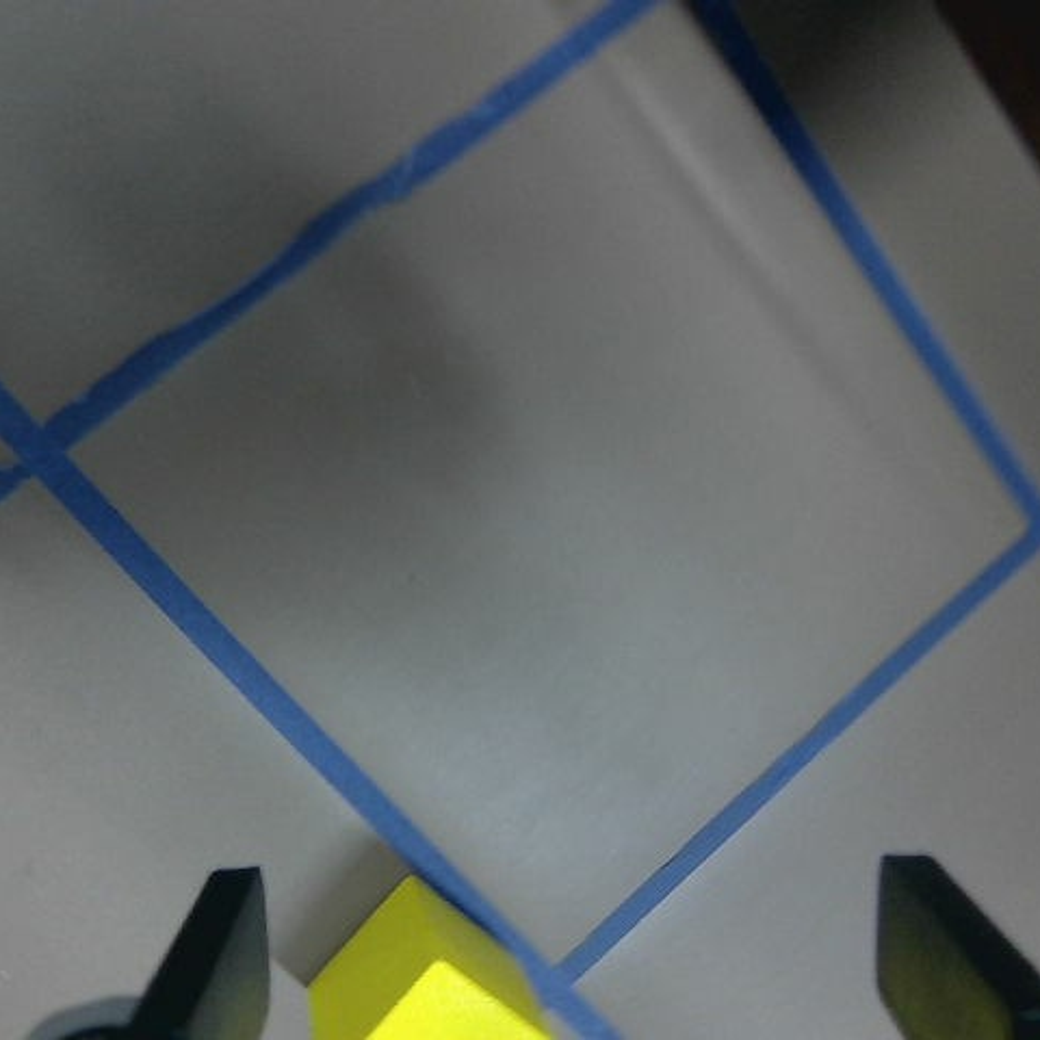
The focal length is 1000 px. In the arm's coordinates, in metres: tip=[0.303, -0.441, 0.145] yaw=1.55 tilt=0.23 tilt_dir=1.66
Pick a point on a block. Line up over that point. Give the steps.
Block: pixel (421, 973)
Where the gripper would land: (421, 672)
Offset right in the picture ≈ -0.006 m
Offset up in the picture ≈ -0.075 m
Picture right, in the arm's axes = (cos(yaw), sin(yaw)) = (cos(1.55), sin(1.55)) = (0.021, 1.000)
Picture up, in the arm's axes = (-sin(yaw), cos(yaw)) = (-1.000, 0.021)
Move = offset right × picture right + offset up × picture up = -0.006 × (0.021, 1.000) + (-0.075) × (-1.000, 0.021) = (0.075, -0.008) m
New position = tip + move = (0.303, -0.441) + (0.075, -0.008) = (0.378, -0.449) m
Length of the move = √(0.075² + (-0.008)²) = 0.075 m
Lined up before moving (within 0.02 m)? 0.075 ≥ 0.02, so no
